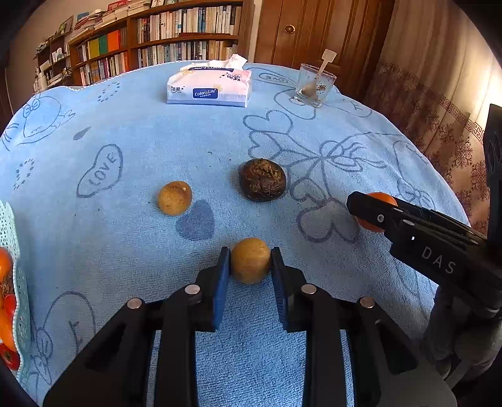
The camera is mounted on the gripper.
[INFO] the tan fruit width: 0.023 m
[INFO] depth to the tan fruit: 0.108 m
